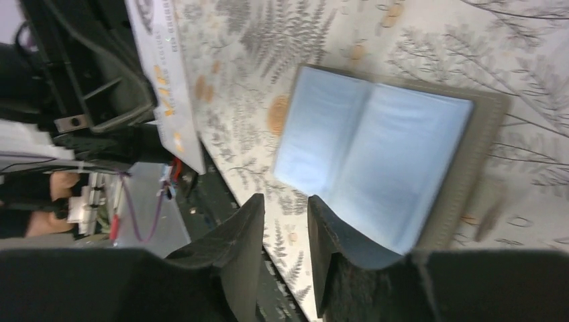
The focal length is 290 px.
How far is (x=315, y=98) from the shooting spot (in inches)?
8.78

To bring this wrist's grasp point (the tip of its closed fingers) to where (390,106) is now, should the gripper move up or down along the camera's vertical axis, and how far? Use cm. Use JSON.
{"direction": "up", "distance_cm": 5.4}

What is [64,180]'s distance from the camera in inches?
44.71

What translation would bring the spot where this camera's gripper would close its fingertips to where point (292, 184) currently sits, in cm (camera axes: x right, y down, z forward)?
(0.5, -0.2, 9.1)

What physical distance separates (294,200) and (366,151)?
0.09 meters

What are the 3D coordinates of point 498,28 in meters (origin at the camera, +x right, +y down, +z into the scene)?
(0.109, -0.070, 0.148)

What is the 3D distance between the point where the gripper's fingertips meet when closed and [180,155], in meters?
0.06

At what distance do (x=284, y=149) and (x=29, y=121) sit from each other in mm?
250

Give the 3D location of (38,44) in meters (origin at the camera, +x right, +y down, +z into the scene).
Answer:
(-0.162, -0.078, 0.187)

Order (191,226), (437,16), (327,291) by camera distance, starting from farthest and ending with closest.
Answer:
(191,226)
(437,16)
(327,291)

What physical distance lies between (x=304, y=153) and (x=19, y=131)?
1.001ft

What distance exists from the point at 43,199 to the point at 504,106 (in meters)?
1.46

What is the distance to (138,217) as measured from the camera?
0.67 meters

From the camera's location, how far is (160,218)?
53.7 cm

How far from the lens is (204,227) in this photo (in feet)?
1.27

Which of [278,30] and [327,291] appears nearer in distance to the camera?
[327,291]

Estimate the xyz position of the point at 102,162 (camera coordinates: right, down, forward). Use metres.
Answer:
(-0.257, -0.002, 0.399)

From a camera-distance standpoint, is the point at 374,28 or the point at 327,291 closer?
the point at 327,291

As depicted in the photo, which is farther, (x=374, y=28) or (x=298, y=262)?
(x=298, y=262)

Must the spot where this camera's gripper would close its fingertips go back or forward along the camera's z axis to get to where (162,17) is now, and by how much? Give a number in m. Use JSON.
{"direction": "back", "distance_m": 0.032}

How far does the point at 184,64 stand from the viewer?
0.12 m

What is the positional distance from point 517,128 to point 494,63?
0.04 meters

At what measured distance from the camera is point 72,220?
1.23m

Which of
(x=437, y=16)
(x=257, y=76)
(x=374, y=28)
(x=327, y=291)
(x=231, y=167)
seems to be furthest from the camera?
(x=231, y=167)

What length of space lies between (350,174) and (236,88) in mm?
214

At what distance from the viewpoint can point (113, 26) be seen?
7.41 inches

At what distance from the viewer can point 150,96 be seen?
0.504 ft
